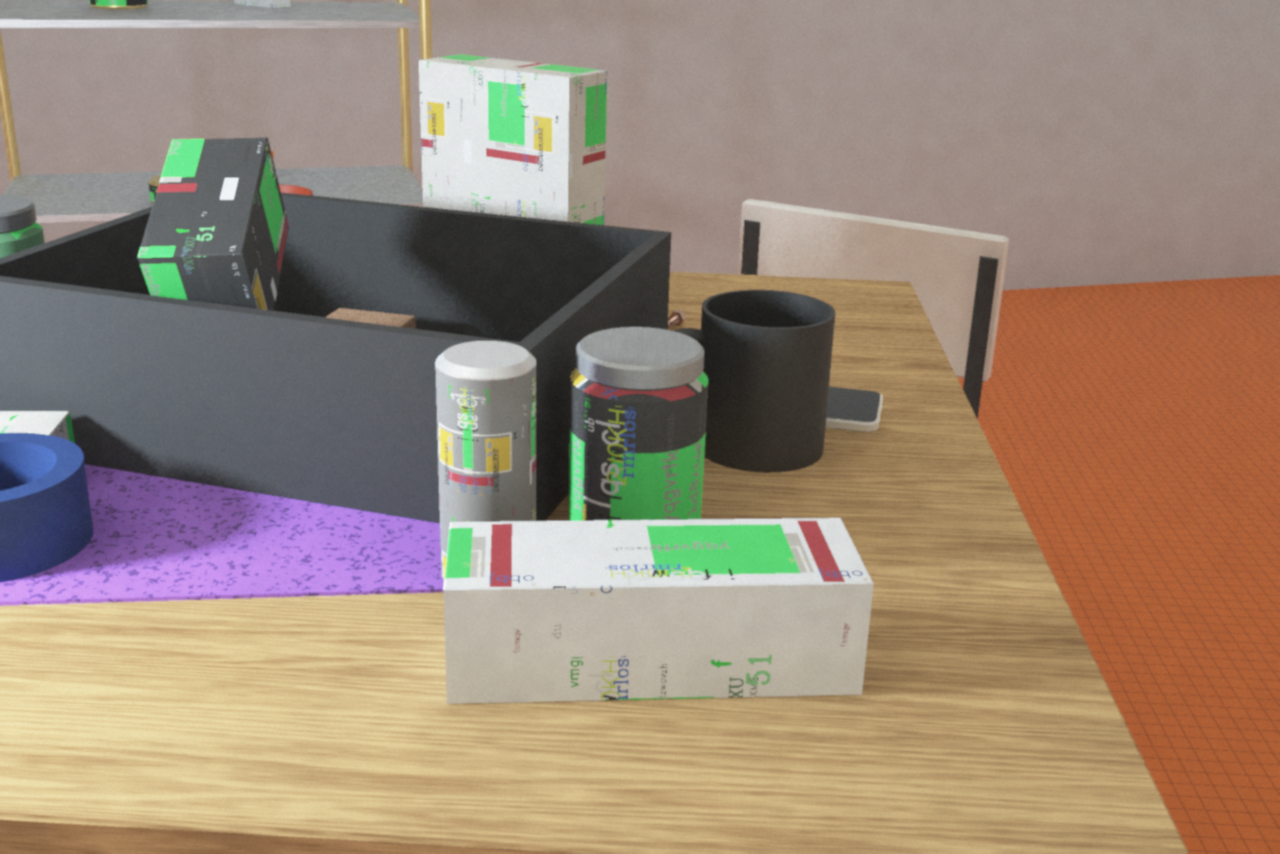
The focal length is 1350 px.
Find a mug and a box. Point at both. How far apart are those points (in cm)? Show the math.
Mug: pixel (765, 378), depth ≈ 89.8 cm
Box: pixel (513, 138), depth ≈ 123.3 cm
Offset across the image ≈ 30.4 cm
Depth offset = 123.3 - 89.8 = 33.5 cm
Distance = √(offset across the image² + depth offset²) = √(30.4² + 33.5²) = 45.2 cm
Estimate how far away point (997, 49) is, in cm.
445.9
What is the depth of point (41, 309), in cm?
86.2
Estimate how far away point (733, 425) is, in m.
0.917
